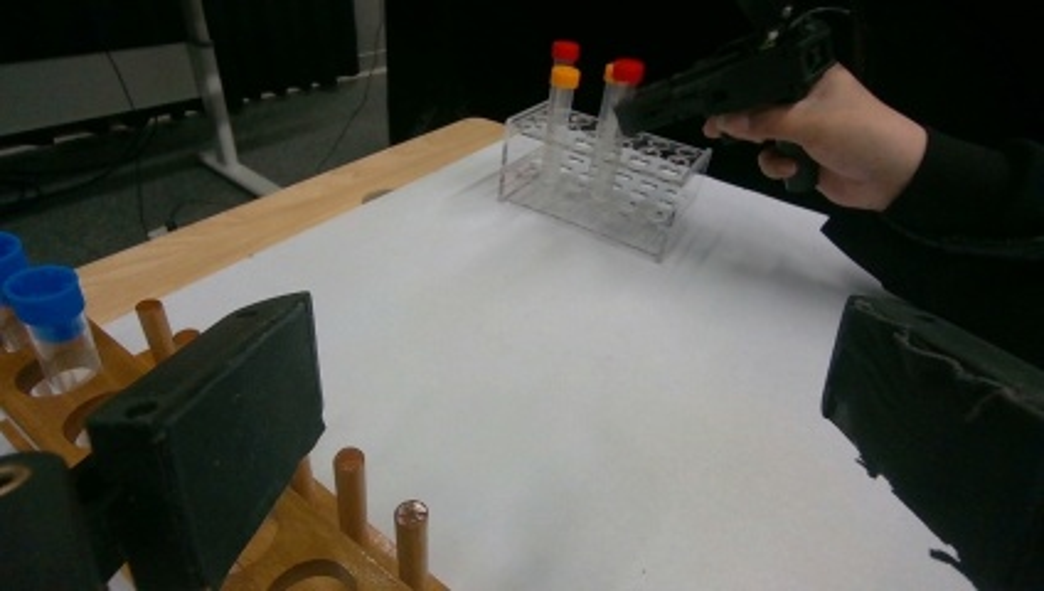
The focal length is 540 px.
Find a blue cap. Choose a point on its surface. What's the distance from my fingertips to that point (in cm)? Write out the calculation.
Where the fingertips would meet: at (567, 331), depth ≈ 11.4 cm
Blue cap: at (40, 289), depth ≈ 15.4 cm
Forward = object depth − fingertip depth = 15.4 − 11.4 = 4.0 cm
Right of the fingertips ≈ -15.0 cm
Down from the fingertips ≈ -1.0 cm
Total distance = √(forward² + right² + down²) = √(4.0² + (-15.0)² + (-1.0)²) = 15.6 cm
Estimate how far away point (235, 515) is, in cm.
6.7
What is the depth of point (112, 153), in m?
1.716
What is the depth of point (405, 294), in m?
0.361
